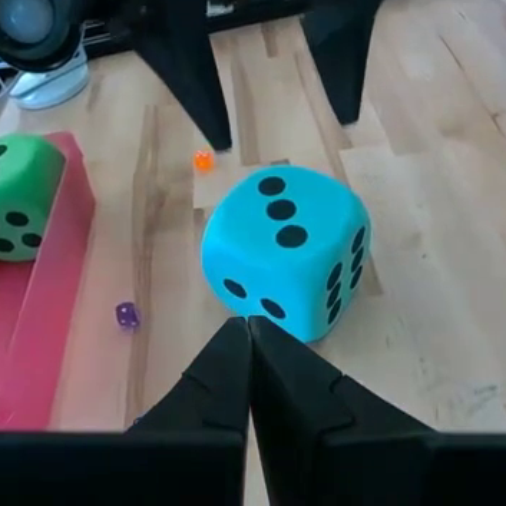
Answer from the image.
Shifting my gaze from the bright green die @ [6, 177] to the big dice @ [285, 238] in this shot, do my eyes move left or right?
[A] right [B] left
Answer:
A
An instruction says 'move ___ from the big dice @ [285, 238] to reach the bright green die @ [6, 177]' in the camera's view. Which word would make it wrong, right or left?
[A] right [B] left
Answer:
A
